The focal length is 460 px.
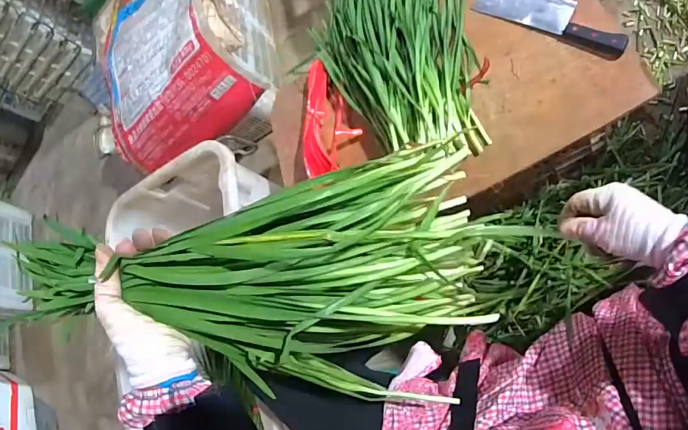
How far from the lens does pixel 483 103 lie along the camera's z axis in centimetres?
63.2

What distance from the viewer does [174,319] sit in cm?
37.5

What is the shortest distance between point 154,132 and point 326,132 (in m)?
0.516

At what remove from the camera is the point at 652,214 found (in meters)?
0.332

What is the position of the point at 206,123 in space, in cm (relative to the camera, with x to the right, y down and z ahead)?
(-32.7, -20.1, 101.7)

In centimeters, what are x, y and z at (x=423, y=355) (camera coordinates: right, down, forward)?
(10.5, 20.4, 62.4)

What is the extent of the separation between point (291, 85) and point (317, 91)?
0.130m

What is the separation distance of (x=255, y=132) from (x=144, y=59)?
1.223ft

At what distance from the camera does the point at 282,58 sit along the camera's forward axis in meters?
1.320

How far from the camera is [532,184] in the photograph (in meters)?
0.782

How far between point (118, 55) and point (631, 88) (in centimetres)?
121.1

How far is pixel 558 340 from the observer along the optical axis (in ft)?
1.744

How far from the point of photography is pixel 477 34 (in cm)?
66.0

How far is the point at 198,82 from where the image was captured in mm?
947

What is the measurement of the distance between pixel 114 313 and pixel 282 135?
0.571 metres

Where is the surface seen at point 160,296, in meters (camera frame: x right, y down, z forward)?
(-0.163, 0.076, 0.375)

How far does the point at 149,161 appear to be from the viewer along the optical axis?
113.9 cm
